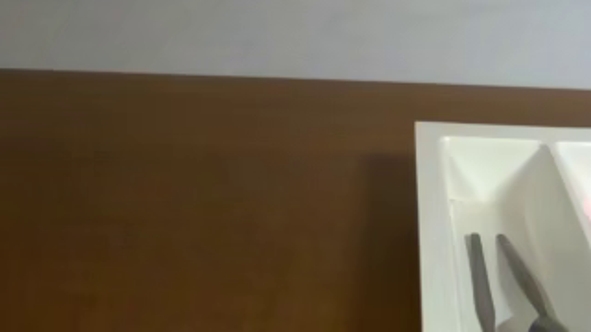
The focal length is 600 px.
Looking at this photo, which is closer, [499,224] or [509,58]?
[499,224]

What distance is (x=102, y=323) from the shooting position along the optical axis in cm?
34.6

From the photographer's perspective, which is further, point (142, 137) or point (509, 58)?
point (509, 58)

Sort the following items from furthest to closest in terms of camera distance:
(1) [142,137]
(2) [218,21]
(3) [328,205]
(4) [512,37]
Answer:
(2) [218,21] > (4) [512,37] > (1) [142,137] > (3) [328,205]

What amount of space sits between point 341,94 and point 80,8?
28.3 centimetres

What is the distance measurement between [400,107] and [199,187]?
21.3 centimetres

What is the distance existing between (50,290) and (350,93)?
1.109ft

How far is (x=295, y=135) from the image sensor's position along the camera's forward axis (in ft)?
1.727

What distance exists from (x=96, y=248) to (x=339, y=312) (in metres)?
0.170

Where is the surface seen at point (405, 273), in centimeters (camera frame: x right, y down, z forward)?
(6.9, 6.7, 36.6)

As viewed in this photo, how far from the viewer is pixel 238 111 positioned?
57.1 centimetres

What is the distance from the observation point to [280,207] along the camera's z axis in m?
0.433

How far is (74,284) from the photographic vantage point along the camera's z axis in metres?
0.375

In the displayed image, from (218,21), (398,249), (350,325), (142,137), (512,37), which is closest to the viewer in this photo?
(350,325)

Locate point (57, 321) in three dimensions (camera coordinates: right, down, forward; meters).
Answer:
(-0.132, 0.088, 0.348)

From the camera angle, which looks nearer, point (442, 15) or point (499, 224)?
point (499, 224)

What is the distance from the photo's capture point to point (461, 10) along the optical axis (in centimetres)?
56.5

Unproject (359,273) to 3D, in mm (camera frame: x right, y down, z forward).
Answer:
(41, 67, 368)

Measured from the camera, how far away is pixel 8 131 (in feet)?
1.821

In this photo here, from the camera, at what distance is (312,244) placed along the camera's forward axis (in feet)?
1.299

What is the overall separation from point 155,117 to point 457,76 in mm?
300

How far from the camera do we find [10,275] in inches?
15.16

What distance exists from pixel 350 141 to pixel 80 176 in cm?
21.9
